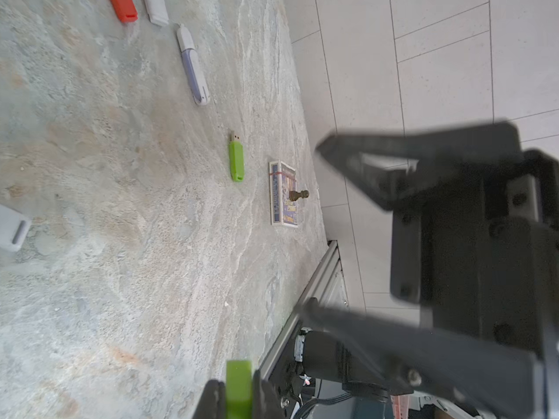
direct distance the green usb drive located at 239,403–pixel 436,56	0.643 metres
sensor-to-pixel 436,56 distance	0.572 metres
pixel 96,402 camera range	0.166 metres
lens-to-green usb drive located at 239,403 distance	0.077 metres
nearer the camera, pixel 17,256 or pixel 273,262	Pixel 17,256
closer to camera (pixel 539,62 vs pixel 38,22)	Pixel 38,22
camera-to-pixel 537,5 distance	0.516 metres
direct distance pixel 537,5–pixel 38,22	0.659 metres
